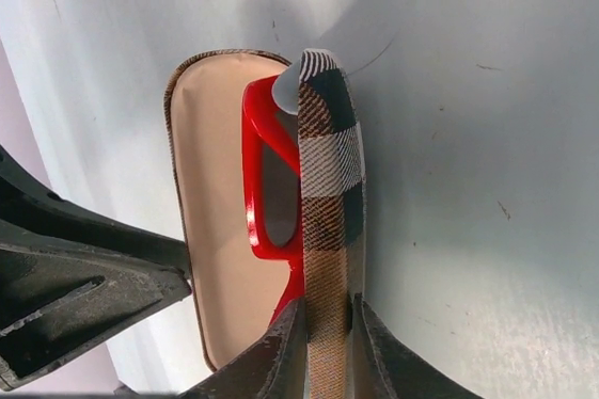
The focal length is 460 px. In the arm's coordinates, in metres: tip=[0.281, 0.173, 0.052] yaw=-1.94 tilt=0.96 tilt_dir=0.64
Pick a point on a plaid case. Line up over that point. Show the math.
Plaid case: at (328, 122)
Where the gripper would land: (415, 270)
Offset right in the image ≈ 0.003 m
Offset up in the image ≈ 0.060 m
Image right, in the arm's axes = (cos(yaw), sin(yaw)) = (cos(-1.94), sin(-1.94)) = (-0.361, -0.933)
Image up, in the arm's axes = (-sin(yaw), cos(yaw)) = (0.933, -0.361)
Move = offset right × image right + offset up × image up = 0.003 × (-0.361, -0.933) + 0.060 × (0.933, -0.361) = (0.055, -0.024) m
Goal = tip + move = (0.281, 0.173) + (0.055, -0.024) = (0.336, 0.149) m
Distance to move = √(0.055² + (-0.024)²) = 0.060 m
Lined up to begin with (within 0.02 m)? 0.060 ≥ 0.02, so no
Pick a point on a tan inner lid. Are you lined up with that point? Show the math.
Tan inner lid: at (237, 282)
Where the gripper would land: (415, 270)
Offset right in the image ≈ -0.069 m
Offset up in the image ≈ -0.020 m
Image right, in the arm's axes = (cos(yaw), sin(yaw)) = (cos(-1.94), sin(-1.94)) = (-0.361, -0.933)
Image up, in the arm's axes = (-sin(yaw), cos(yaw)) = (0.933, -0.361)
Move = offset right × image right + offset up × image up = -0.069 × (-0.361, -0.933) + (-0.020) × (0.933, -0.361) = (0.006, 0.072) m
Goal = tip + move = (0.281, 0.173) + (0.006, 0.072) = (0.287, 0.245) m
Distance to move = √(0.006² + 0.072²) = 0.072 m
Lined up (within 0.02 m)? 0.072 ≥ 0.02, so no
